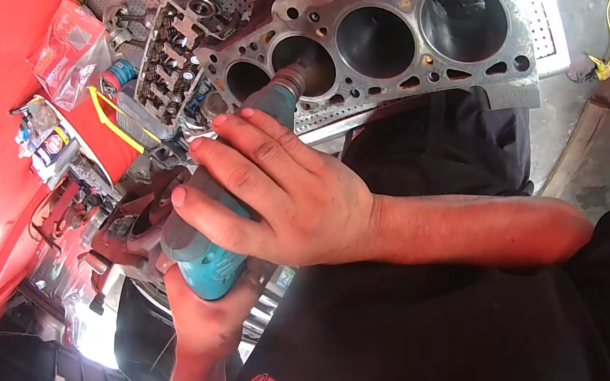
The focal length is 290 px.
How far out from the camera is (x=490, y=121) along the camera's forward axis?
1.231 feet

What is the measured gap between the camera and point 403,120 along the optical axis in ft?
1.800

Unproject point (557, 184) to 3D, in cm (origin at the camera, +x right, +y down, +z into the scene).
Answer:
(134.4, 0.0, 110.4)

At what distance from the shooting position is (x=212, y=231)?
0.154 m

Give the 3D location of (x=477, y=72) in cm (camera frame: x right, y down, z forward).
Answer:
(14.5, -9.7, 19.7)

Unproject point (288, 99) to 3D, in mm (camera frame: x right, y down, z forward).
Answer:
(-14, -76, 233)

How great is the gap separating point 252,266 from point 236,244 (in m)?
0.103

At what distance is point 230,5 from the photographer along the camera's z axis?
497 mm

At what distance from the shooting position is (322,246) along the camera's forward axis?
193mm

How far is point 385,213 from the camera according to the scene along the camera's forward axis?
0.218 meters

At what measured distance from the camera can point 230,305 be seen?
200mm

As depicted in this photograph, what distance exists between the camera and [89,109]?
0.772 meters

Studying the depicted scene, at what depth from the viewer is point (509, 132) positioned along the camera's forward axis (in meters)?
0.362

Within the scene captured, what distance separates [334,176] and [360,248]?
6.4cm

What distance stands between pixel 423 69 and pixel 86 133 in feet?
3.536

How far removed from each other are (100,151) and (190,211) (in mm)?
1020

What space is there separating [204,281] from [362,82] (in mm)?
221

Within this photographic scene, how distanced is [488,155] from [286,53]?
0.313 m
